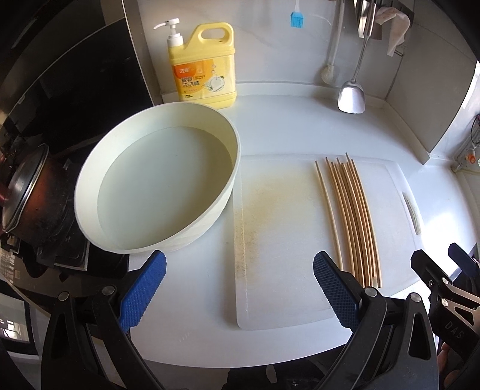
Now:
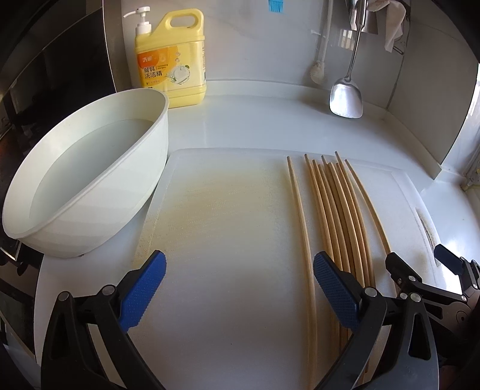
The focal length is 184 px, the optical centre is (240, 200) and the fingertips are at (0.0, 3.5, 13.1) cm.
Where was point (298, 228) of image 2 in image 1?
[330, 224]
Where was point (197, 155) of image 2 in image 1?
[253, 161]
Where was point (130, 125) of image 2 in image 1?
[183, 133]
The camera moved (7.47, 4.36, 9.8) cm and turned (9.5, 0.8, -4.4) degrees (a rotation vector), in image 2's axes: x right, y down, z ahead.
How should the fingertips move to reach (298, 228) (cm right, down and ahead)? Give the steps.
Match in image 1: (330, 224)
Lens distortion: too large to triangulate
Depth ≈ 15.7 cm
Right of the camera ≈ 5.2 cm
Down from the camera ≈ 2.5 cm
Offset = (right, down, depth) − fingertips = (5.2, 2.5, 15.7) − (0.0, 3.5, 13.1) = (5.2, -1.0, 2.6) cm
Between the fingers? no
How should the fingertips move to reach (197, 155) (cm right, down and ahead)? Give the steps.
Match in image 1: (253, 161)
Lens distortion: small
Without the rotation = (253, 161) rotated by (-9.5, -0.8, 4.4) degrees = (252, 193)
Parallax in x = 252 − 197 = 55 px
Pixels from centre = 252 − 240 = 12 px
Depth = (focal length × move right − pixels from centre × move ahead) ÷ parallax = (184 × 7.47 − 12 × 9.8) ÷ 55 = (1374.48 − 117.6) ÷ 55 = 1256.88 ÷ 55 = 22.9 cm
Right of the camera ≈ -5.4 cm
Down from the camera ≈ -5.9 cm
Offset = (right, down, depth) − fingertips = (-5.4, -5.9, 22.9) − (0.0, 3.5, 13.1) = (-5.4, -9.4, 9.8) cm
Between the fingers? no
